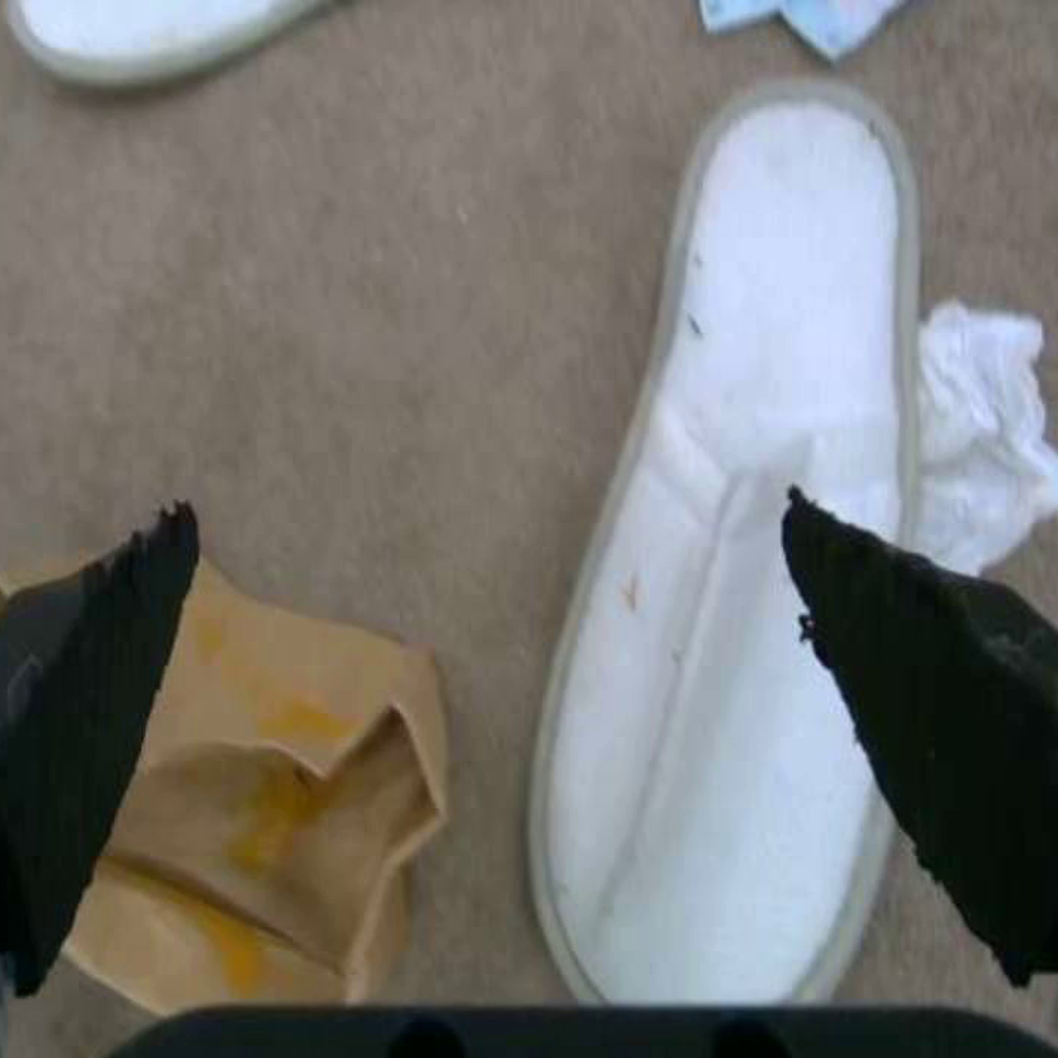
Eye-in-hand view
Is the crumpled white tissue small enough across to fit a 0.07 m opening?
Yes
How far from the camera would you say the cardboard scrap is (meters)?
Somewhere near 0.257 m.
